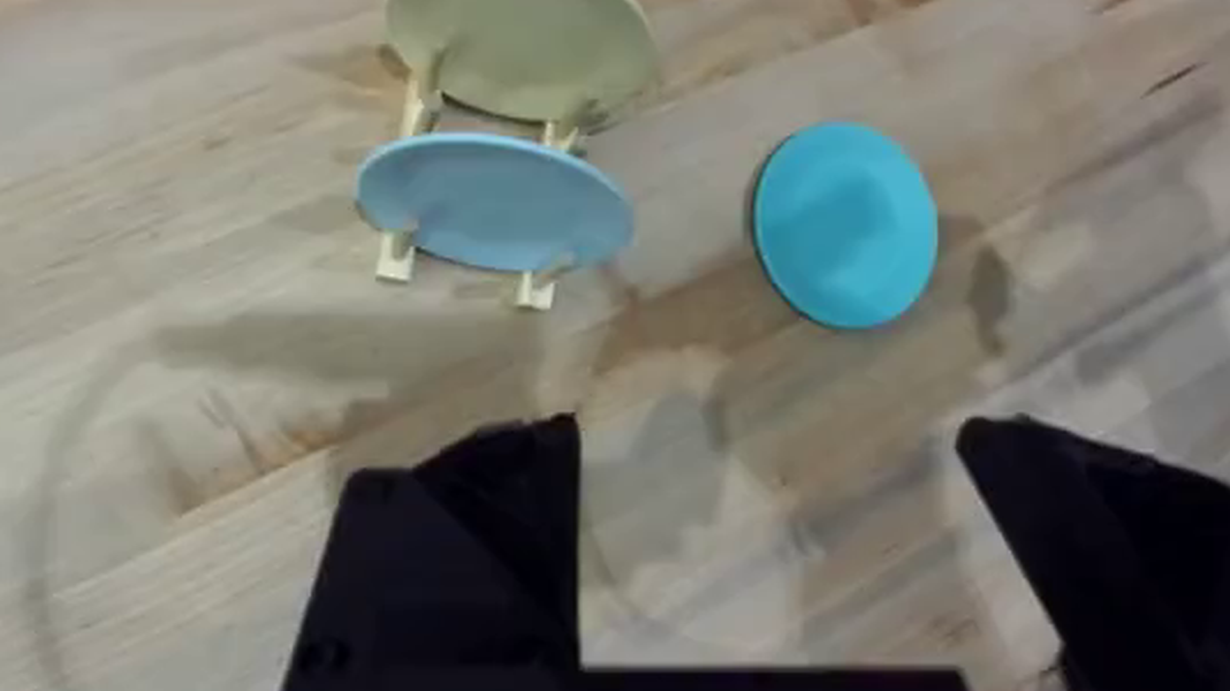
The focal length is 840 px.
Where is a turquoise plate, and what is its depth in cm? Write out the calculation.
Pixel: (846, 226)
Edge pixels: (845, 123), (845, 328)
Apparent size = 328 - 123 = 205 px
Actual size ≈ 11.4 cm
Depth = focal length × actual size / apparent size = 840 × 11.4 / 205 = 46.7 cm
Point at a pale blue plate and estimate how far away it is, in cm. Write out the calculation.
Pixel: (498, 201)
Edge pixels: (359, 184), (633, 221)
Apparent size = √((633 - 359)² + (221 - 184)²) = 276 px
Actual size ≈ 11.0 cm
Depth = focal length × actual size / apparent size = 840 × 11.0 / 276 = 33.5 cm
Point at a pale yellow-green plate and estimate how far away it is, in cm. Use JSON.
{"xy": [521, 33], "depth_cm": 34.8}
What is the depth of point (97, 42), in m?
0.368
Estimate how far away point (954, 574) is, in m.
0.477
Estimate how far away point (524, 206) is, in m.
0.344
